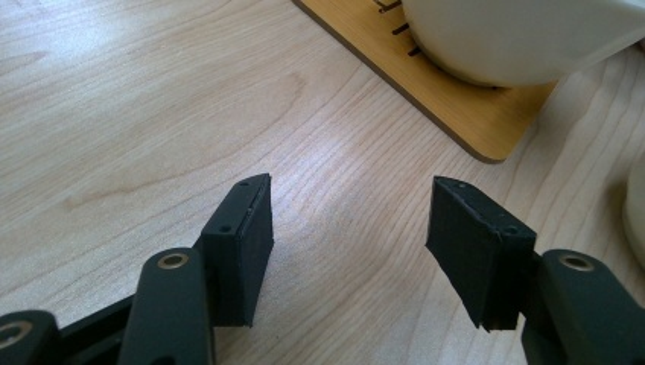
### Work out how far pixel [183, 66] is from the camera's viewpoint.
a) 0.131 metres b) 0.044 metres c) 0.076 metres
a)

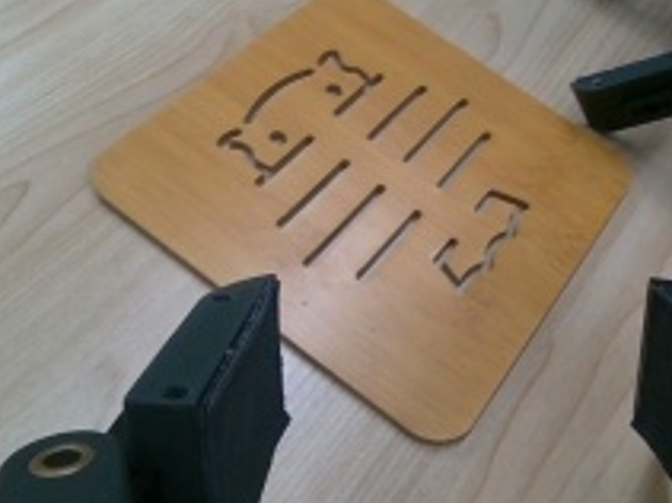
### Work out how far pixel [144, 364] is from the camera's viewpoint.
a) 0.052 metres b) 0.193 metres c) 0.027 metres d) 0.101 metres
b)

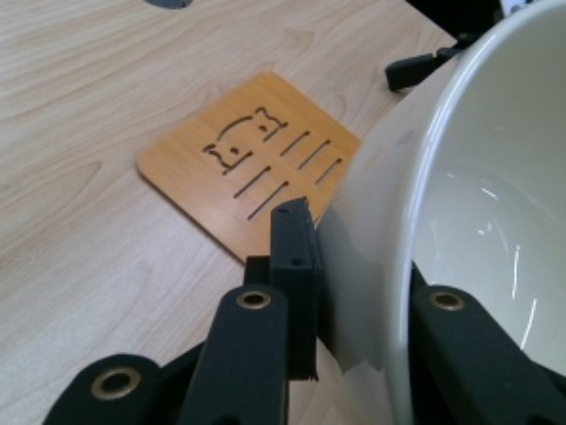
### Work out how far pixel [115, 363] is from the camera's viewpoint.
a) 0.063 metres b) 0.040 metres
a)

